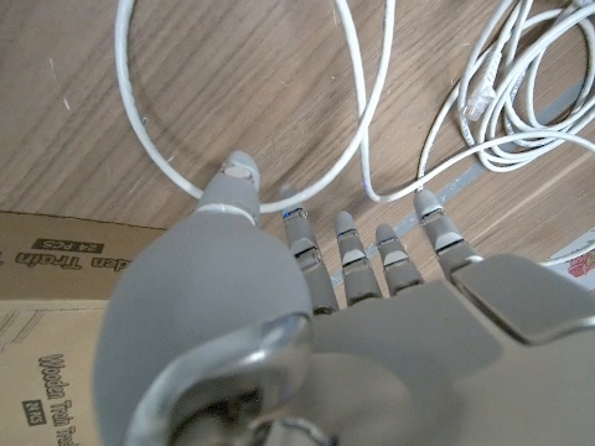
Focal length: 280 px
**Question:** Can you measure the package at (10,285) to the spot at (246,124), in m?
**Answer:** 0.144 m

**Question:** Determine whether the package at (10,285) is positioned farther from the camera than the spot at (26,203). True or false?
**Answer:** false

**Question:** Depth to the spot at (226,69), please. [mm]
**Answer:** 170 mm

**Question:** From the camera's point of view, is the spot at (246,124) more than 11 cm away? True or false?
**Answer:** true

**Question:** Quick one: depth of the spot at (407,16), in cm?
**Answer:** 17.3 cm

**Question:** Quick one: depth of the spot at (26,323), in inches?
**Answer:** 6.2 in

